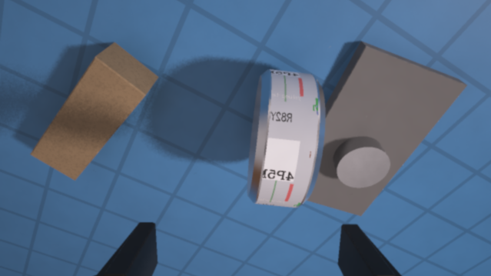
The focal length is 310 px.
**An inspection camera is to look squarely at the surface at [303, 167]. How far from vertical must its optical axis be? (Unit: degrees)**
Approx. 14°.

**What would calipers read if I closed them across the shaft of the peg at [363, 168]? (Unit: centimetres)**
Approx. 4 cm.

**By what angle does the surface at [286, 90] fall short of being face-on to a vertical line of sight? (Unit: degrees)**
Approx. 70°.

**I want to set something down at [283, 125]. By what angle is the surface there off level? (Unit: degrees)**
Approx. 40°.

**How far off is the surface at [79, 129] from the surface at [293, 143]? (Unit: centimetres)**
Approx. 15 cm.

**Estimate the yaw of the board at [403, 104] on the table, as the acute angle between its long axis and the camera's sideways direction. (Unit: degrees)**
Approx. 71°.

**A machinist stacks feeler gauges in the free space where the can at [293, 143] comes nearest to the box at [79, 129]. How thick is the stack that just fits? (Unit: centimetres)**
Approx. 7 cm.

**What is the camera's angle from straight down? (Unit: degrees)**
Approx. 33°.

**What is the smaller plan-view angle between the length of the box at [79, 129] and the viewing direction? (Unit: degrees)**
Approx. 40°.

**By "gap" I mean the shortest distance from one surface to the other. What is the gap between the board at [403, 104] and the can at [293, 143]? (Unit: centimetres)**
Approx. 1 cm.

